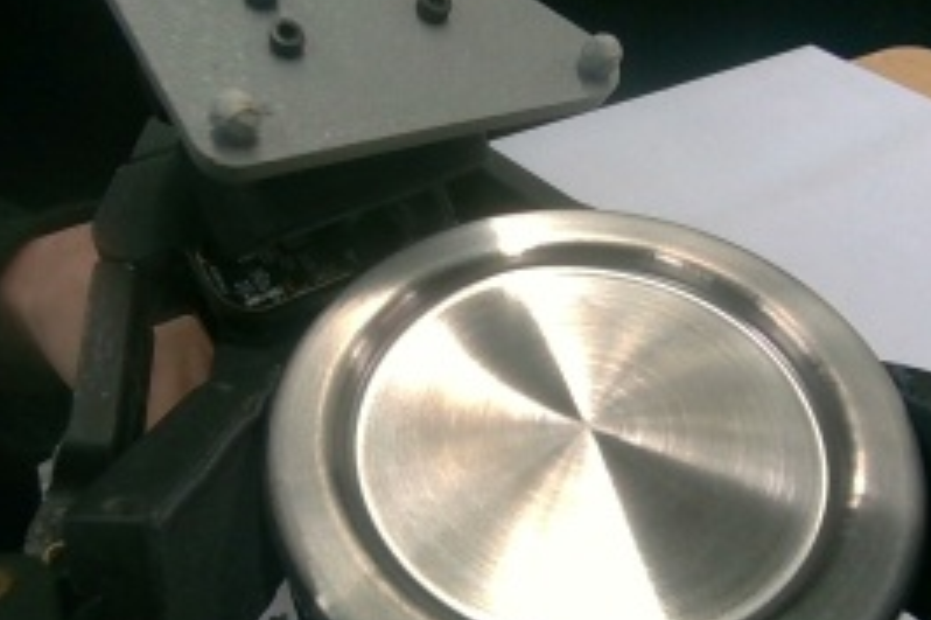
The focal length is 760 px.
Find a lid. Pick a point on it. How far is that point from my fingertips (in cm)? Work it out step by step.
Where the fingertips would meet: pixel (566, 408), depth ≈ 11.2 cm
Lid: pixel (596, 464), depth ≈ 7.6 cm
Ahead = object depth - fingertip depth = 7.6 - 11.2 = -3.6 cm
Right of the fingertips ≈ 0.0 cm
Down from the fingertips ≈ 0.4 cm
Distance = sqrt(ahead^2 + right^2 + down^2) = sqrt((-3.6)^2 + 0.0^2 + 0.4^2) = 3.6 cm
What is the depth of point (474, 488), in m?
0.075
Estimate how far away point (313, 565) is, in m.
0.070
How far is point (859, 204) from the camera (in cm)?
40.8
